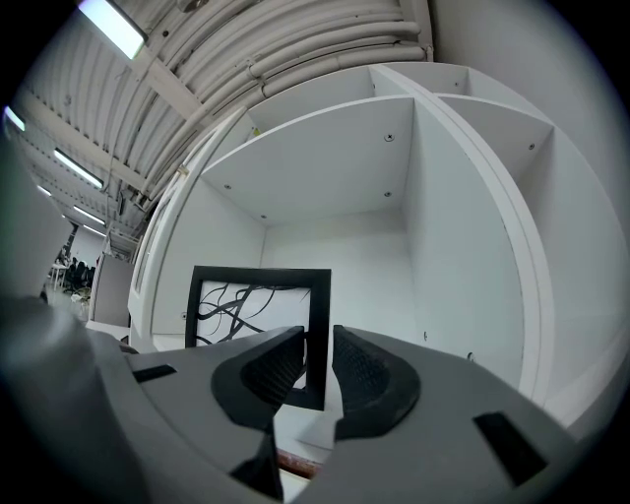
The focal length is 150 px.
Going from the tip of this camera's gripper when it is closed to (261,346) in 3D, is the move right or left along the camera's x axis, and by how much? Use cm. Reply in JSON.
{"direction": "left", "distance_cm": 2.2}

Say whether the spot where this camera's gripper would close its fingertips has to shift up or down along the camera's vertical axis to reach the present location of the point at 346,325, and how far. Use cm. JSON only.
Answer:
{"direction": "down", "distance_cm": 9.8}

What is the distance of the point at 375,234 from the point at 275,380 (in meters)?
0.32

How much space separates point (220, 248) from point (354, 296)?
30.8cm

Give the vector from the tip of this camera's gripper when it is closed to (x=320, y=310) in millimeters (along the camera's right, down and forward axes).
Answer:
(11, -7, 5)

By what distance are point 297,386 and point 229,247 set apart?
31.1cm

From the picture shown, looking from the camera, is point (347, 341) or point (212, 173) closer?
point (347, 341)

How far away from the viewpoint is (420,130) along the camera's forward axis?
12.8cm

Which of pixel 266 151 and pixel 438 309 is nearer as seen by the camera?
pixel 438 309

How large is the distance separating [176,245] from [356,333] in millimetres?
303

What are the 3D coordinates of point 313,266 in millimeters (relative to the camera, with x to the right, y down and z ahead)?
(-5, 35, 351)

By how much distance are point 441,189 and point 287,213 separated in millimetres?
323

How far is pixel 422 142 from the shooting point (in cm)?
13.5

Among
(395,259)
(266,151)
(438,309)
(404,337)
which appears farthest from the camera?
(395,259)

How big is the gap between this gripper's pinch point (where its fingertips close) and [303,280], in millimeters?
33

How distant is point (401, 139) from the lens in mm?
167

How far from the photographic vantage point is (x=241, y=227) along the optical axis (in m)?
0.36

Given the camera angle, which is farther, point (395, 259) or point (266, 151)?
point (395, 259)

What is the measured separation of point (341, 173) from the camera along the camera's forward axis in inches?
9.62

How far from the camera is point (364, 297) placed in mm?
288

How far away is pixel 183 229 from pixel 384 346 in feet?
1.08

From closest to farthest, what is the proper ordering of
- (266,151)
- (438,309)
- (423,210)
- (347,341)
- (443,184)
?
(347,341) < (443,184) < (438,309) < (423,210) < (266,151)

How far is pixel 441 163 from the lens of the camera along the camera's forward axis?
11.0cm

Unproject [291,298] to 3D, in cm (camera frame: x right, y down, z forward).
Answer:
(-1.9, 3.9, 11.8)

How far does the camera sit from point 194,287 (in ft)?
0.45

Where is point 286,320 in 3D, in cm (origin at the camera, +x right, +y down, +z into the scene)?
(-2.4, 5.7, 11.6)

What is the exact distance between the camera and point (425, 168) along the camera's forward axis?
0.490 ft
